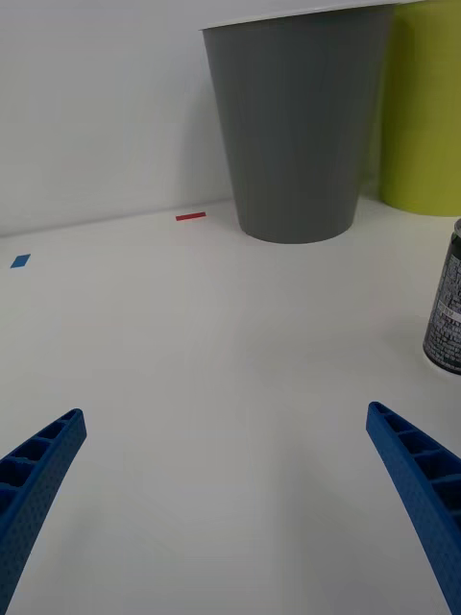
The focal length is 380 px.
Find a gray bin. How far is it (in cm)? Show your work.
Pixel: (295, 118)
Edge pixels: (298, 17), (329, 237)
Span in the image = sqrt((329 - 298)**2 + (237 - 17)**2) = 222 px
Real span ~ 22.8 cm
Depth = focal length * real span / span in the image = 380 * 22.8 / 222 = 39.0 cm
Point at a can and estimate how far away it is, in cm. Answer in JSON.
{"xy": [442, 340], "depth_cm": 26.5}
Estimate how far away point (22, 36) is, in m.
0.45
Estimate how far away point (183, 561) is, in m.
0.19
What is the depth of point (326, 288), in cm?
37.9
